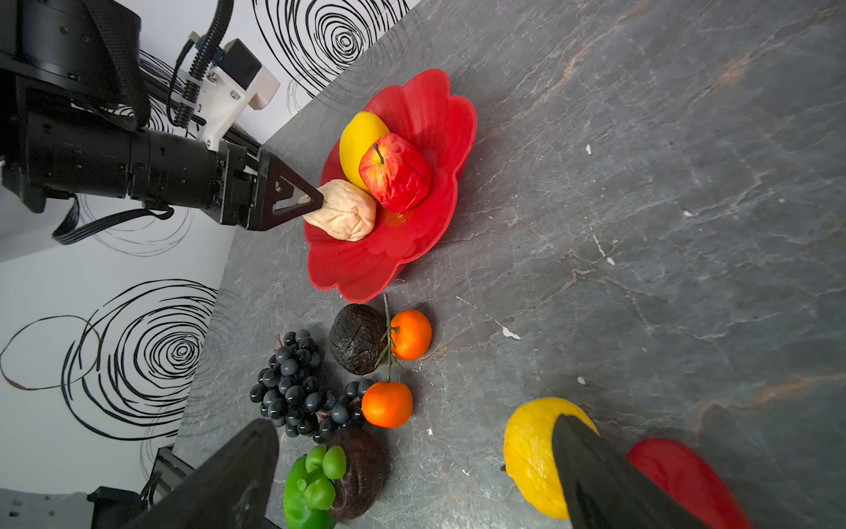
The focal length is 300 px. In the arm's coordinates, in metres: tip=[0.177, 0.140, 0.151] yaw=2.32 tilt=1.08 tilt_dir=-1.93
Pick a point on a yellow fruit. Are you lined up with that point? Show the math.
Yellow fruit: at (530, 463)
Where the gripper would land, going straight down: (523, 423)
Offset right in the image: about 0.003 m
Offset up in the image: about -0.018 m
Image right, in the arm's axes = (cos(yaw), sin(yaw)) = (cos(2.32), sin(2.32)) = (-0.681, 0.732)
Image up, in the arm's axes = (-sin(yaw), cos(yaw)) = (-0.732, -0.681)
Move = offset right * image right + offset up * image up = 0.003 * (-0.681, 0.732) + (-0.018) * (-0.732, -0.681) = (0.011, 0.014) m
New position = tip + move = (0.177, 0.140) + (0.011, 0.014) = (0.188, 0.154) m
Distance to move = sqrt(0.011^2 + 0.014^2) = 0.018 m
Lined up (within 0.02 m)? 0.018 < 0.02, so yes
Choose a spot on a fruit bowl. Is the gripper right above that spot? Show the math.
Fruit bowl: at (430, 116)
Where the gripper would land, going straight down: (523, 423)
Offset right in the image: about -0.067 m
Offset up in the image: about 0.295 m
Image right, in the arm's axes = (cos(yaw), sin(yaw)) = (cos(2.32), sin(2.32)) = (-0.681, 0.732)
Image up, in the arm's axes = (-sin(yaw), cos(yaw)) = (-0.732, -0.681)
Move = offset right * image right + offset up * image up = -0.067 * (-0.681, 0.732) + 0.295 * (-0.732, -0.681) = (-0.170, -0.250) m
New position = tip + move = (0.177, 0.140) + (-0.170, -0.250) = (0.007, -0.110) m
Distance to move = sqrt((-0.170)^2 + (-0.250)^2) = 0.302 m
Lined up (within 0.02 m)? 0.302 >= 0.02, so no
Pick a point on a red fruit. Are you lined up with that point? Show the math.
Red fruit: at (395, 171)
Where the gripper would land, going straight down: (523, 423)
Offset right in the image: about -0.087 m
Offset up in the image: about 0.206 m
Image right, in the arm's axes = (cos(yaw), sin(yaw)) = (cos(2.32), sin(2.32)) = (-0.681, 0.732)
Image up, in the arm's axes = (-sin(yaw), cos(yaw)) = (-0.732, -0.681)
Move = offset right * image right + offset up * image up = -0.087 * (-0.681, 0.732) + 0.206 * (-0.732, -0.681) = (-0.092, -0.204) m
New position = tip + move = (0.177, 0.140) + (-0.092, -0.204) = (0.085, -0.064) m
Distance to move = sqrt((-0.092)^2 + (-0.204)^2) = 0.224 m
Lined up (within 0.02 m)? 0.224 >= 0.02, so no
